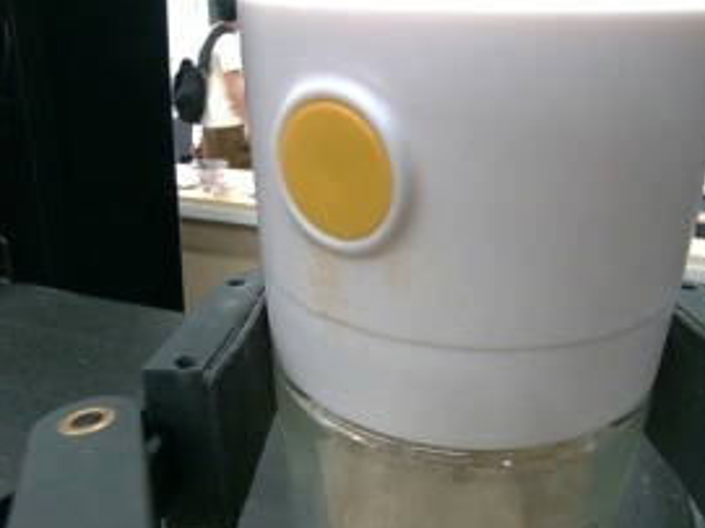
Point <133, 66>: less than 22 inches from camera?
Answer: no
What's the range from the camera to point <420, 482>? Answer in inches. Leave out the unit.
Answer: 2.6
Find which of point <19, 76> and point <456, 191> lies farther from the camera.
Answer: point <19, 76>
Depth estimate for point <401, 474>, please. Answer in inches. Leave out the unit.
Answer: 2.7
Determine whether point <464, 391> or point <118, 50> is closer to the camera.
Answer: point <464, 391>
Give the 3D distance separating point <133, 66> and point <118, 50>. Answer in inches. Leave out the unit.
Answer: 1.8
